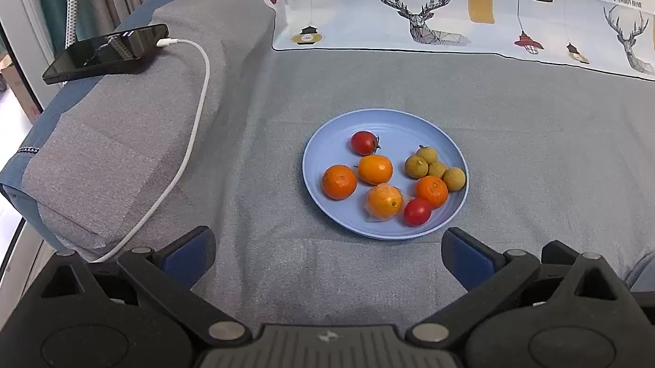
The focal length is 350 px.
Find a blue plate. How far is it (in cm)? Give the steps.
Pixel: (401, 132)
Edge pixels: (303, 154), (466, 194)
Size in the image = √((466 - 303)² + (194 - 154)²) = 168 px
Real size ≈ 19.2 cm
Distance = focal length · real size / size in the image = 350 · 19.2 / 168 = 40.0 cm
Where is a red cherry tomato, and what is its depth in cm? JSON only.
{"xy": [416, 212], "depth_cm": 34.5}
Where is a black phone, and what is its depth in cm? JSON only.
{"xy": [119, 52], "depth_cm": 29.0}
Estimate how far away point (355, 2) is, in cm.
68.6
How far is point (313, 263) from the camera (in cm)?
32.5
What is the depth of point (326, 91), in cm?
52.0
